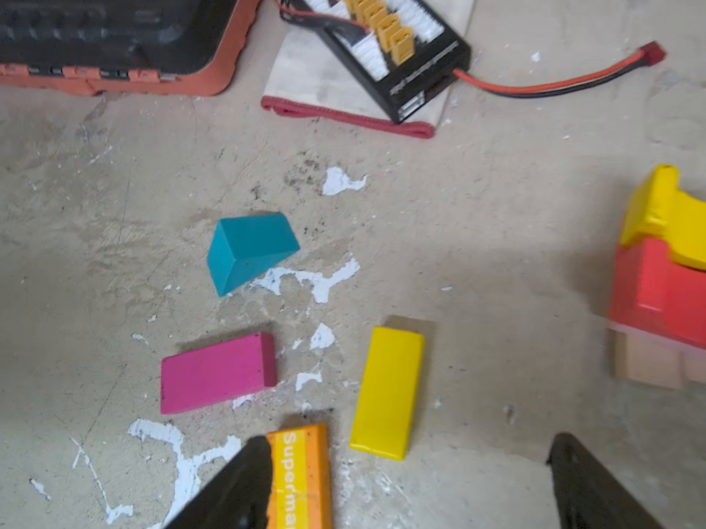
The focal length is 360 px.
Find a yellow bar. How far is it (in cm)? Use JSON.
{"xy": [388, 393], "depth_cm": 18.7}
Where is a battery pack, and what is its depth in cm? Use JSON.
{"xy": [379, 24], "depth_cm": 24.2}
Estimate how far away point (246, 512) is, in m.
0.080
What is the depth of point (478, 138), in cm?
24.6
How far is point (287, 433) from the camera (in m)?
0.186
